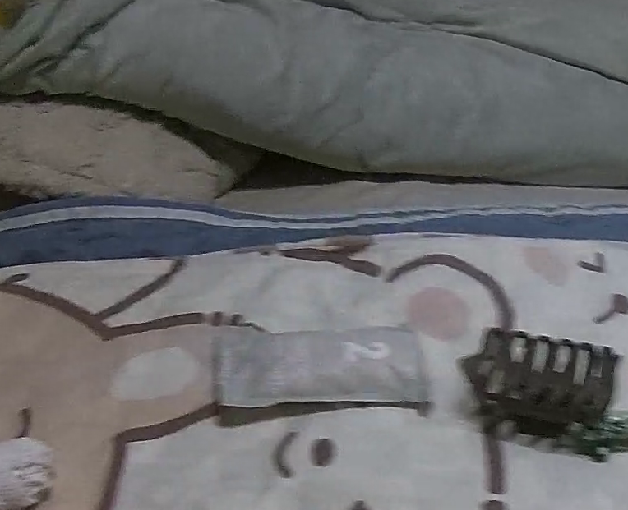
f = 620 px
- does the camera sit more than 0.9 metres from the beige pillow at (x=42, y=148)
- No.
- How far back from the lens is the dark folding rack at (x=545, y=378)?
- Around 0.353 metres.
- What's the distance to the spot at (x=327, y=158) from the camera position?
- Around 0.652 metres.
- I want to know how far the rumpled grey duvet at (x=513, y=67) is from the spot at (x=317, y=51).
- Around 0.218 metres.
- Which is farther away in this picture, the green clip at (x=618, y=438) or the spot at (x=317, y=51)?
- The spot at (x=317, y=51).
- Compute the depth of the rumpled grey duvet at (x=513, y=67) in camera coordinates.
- Around 0.653 metres.
